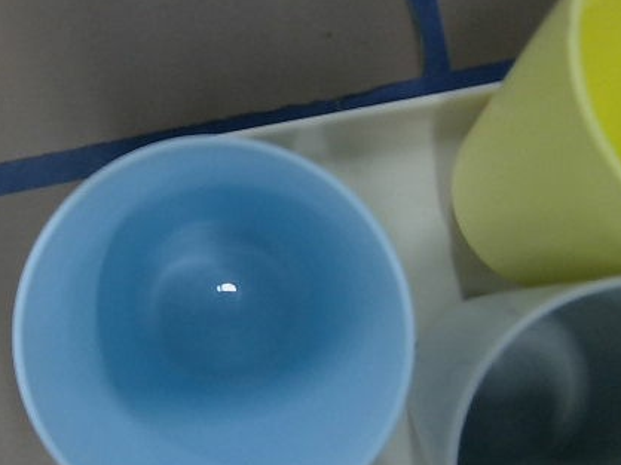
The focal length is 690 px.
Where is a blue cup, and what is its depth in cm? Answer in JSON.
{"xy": [216, 333], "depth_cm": 20.7}
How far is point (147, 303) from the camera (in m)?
0.204
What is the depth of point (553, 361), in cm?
20.8
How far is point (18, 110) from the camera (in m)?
0.213
